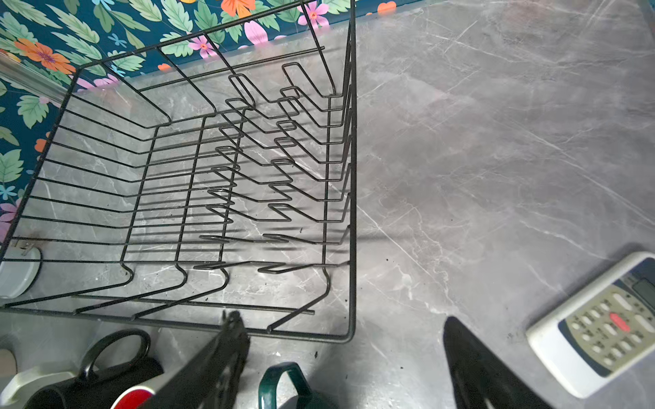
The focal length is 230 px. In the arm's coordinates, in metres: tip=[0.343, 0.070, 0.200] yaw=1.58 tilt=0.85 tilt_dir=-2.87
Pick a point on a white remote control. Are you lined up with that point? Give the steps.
White remote control: pixel (595, 322)
Where the gripper would land if lowered straight down: (387, 300)
Gap right in the picture ≈ 0.181 m
Gap up in the picture ≈ -0.016 m
Picture right, in the arm's axes = (cos(yaw), sin(yaw)) = (cos(1.58), sin(1.58)) = (-0.009, 1.000)
Picture up, in the arm's axes = (-sin(yaw), cos(yaw)) = (-1.000, -0.009)
Move = gap right * picture right + gap up * picture up = 0.181 * (-0.009, 1.000) + (-0.016) * (-1.000, -0.009) = (0.014, 0.181) m
New position = tip + move = (0.343, 0.070) + (0.014, 0.181) = (0.357, 0.251) m
Length of the move = sqrt(0.014^2 + 0.181^2) = 0.182 m
Lined up (within 0.02 m)? 0.182 >= 0.02, so no
